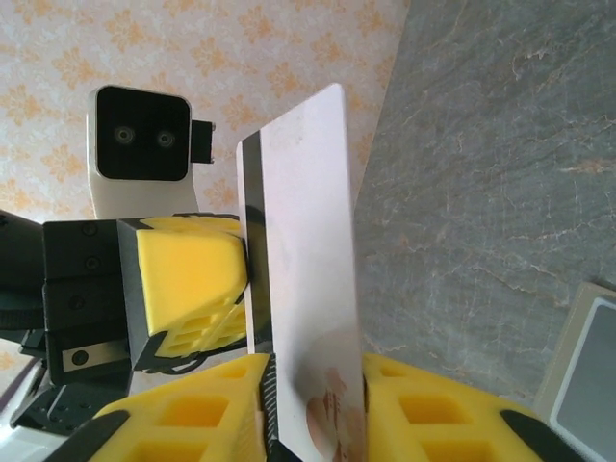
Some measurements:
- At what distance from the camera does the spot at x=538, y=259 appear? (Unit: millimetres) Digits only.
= 298
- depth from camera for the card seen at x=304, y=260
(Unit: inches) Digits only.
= 3.5
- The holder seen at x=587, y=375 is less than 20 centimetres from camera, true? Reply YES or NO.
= NO
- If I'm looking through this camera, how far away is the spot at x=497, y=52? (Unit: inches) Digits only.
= 15.0
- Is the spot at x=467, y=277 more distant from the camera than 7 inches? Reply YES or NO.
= YES
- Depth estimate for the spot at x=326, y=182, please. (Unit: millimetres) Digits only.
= 80
